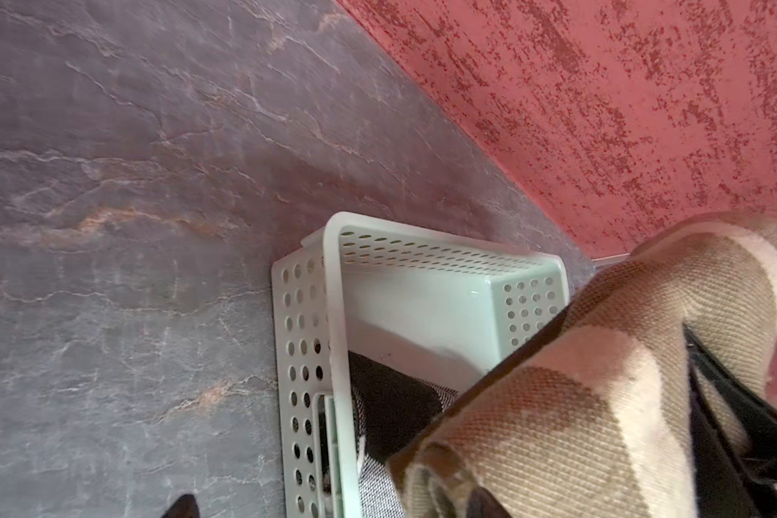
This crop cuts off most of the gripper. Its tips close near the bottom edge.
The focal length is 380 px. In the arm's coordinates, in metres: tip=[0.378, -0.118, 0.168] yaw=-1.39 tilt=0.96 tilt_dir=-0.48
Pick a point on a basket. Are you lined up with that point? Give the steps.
Basket: at (431, 301)
Where the gripper would land if it went straight down: (149, 444)
Offset right in the picture ≈ 0.259 m
Offset up in the picture ≈ 0.109 m
Picture right, in the arm's axes = (cos(yaw), sin(yaw)) = (cos(-1.39), sin(-1.39)) = (0.180, -0.984)
Picture up, in the arm's axes = (-sin(yaw), cos(yaw)) = (0.984, 0.180)
Move = offset right × picture right + offset up × picture up = 0.259 × (0.180, -0.984) + 0.109 × (0.984, 0.180) = (0.154, -0.235) m
Goal = tip + move = (0.378, -0.118) + (0.154, -0.235) = (0.532, -0.353) m
Length of the move = √(0.154² + (-0.235)²) = 0.281 m
Lined up (within 0.02 m)? 0.281 ≥ 0.02, so no
